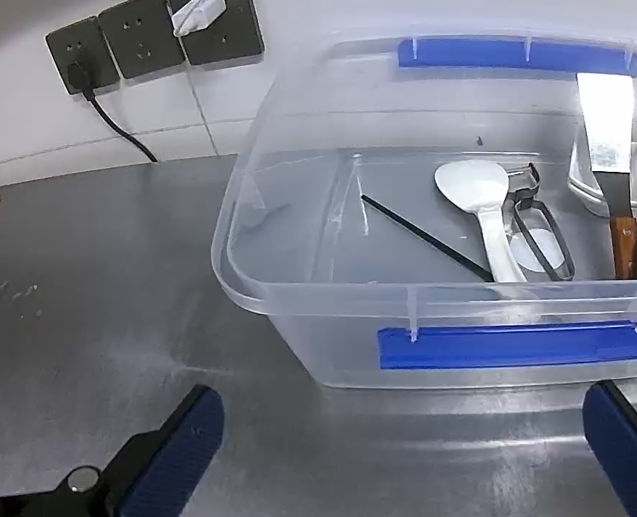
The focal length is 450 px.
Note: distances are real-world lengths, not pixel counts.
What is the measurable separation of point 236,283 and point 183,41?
32.8cm

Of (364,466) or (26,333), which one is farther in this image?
(26,333)

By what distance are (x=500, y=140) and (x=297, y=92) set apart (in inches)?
8.50

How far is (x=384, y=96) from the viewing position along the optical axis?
0.419m

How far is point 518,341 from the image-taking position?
7.58 inches

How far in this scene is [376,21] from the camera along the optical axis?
36.1 centimetres

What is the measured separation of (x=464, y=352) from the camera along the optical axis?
200mm

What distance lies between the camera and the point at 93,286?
0.424 meters

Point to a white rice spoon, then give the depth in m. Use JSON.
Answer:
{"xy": [479, 207], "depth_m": 0.387}

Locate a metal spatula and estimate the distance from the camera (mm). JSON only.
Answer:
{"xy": [606, 142], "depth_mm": 342}

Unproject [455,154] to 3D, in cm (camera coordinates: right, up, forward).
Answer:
(14.0, 11.0, 44.4)

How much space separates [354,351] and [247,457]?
4.63 inches

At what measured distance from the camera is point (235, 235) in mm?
246

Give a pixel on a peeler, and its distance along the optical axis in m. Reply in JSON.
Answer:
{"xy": [538, 235], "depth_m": 0.359}

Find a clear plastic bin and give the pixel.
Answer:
(550, 300)

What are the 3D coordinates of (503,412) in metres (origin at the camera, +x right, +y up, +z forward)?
(0.122, -0.105, 0.271)

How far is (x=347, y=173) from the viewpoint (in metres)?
0.453

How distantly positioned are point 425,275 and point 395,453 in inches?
5.85

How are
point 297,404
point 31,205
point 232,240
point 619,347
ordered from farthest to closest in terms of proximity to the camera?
point 31,205, point 297,404, point 232,240, point 619,347

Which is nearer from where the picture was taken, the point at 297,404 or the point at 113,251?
the point at 297,404

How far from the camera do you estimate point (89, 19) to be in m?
0.406
